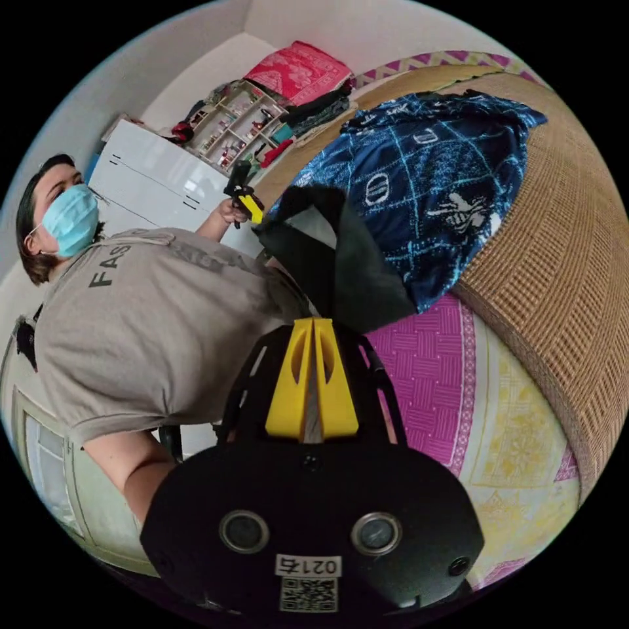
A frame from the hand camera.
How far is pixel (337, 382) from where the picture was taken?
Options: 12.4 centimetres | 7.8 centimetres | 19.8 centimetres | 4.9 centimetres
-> 7.8 centimetres
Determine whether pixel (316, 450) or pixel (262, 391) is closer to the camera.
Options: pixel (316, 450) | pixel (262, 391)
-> pixel (316, 450)
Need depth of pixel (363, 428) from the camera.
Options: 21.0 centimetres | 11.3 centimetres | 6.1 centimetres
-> 6.1 centimetres
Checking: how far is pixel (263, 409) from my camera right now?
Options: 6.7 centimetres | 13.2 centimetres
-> 6.7 centimetres
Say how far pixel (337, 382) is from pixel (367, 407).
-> 1.7 centimetres.
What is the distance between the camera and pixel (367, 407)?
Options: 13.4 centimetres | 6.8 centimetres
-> 6.8 centimetres
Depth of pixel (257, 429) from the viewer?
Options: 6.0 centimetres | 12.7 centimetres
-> 6.0 centimetres
